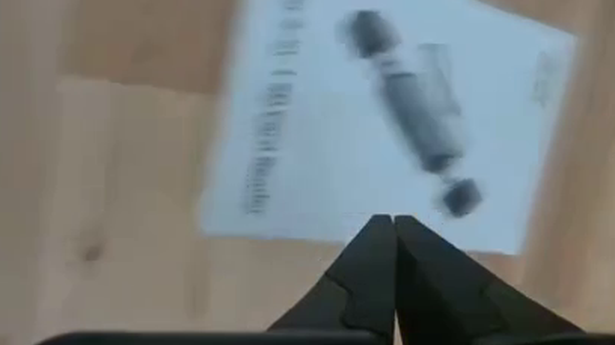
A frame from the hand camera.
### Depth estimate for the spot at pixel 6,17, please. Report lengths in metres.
0.124 m

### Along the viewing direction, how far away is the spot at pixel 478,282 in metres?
0.072 m

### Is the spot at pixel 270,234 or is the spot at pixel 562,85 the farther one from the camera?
the spot at pixel 562,85

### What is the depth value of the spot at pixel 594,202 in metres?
0.211 m

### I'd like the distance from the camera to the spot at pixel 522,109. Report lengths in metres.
0.185 m

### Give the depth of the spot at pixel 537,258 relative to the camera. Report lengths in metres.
0.207 m

